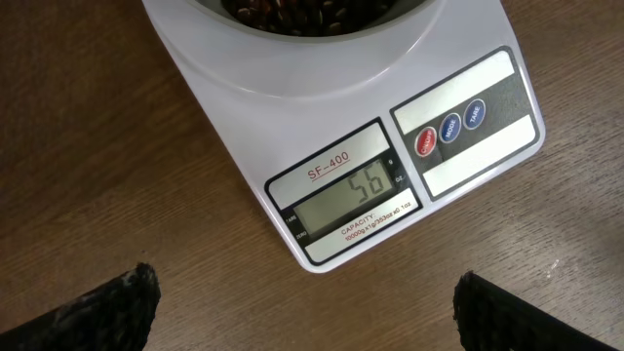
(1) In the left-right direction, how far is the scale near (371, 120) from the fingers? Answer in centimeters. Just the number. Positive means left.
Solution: -3.0
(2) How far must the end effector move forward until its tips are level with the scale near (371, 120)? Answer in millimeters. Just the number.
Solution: 84
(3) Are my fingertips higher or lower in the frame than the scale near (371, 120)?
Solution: lower
